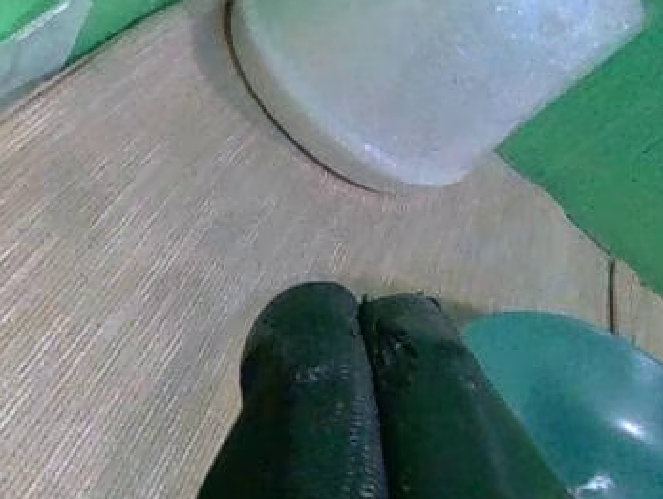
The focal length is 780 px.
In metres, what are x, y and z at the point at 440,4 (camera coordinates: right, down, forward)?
(0.029, -0.066, 0.211)

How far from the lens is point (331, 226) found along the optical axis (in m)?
0.249

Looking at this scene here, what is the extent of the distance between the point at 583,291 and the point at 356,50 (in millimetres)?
171

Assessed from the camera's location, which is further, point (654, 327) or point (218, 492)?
point (654, 327)

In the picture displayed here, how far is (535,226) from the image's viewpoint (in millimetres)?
344

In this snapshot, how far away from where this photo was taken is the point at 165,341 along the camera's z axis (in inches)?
7.19

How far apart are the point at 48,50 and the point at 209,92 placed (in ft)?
0.177

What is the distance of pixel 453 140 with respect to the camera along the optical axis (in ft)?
0.795

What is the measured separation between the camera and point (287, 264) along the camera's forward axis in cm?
22.6

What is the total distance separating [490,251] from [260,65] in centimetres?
12.0

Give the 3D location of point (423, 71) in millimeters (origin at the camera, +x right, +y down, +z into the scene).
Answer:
(26, -51, 223)

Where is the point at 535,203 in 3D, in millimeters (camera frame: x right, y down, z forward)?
(92, -20, 354)

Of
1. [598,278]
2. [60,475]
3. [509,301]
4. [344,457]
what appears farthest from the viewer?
[598,278]

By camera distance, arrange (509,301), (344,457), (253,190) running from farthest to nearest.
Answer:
1. (509,301)
2. (253,190)
3. (344,457)

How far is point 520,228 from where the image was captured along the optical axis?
0.334 meters

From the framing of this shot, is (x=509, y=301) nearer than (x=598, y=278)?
Yes

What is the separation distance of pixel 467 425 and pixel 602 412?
0.215 metres

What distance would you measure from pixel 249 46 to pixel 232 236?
0.233ft

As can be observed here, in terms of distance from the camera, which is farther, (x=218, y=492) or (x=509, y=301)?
(x=509, y=301)

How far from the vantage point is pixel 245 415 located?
0.251 feet

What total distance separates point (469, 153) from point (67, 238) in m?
0.134

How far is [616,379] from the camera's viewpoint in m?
0.266

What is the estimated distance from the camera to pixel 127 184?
0.654ft
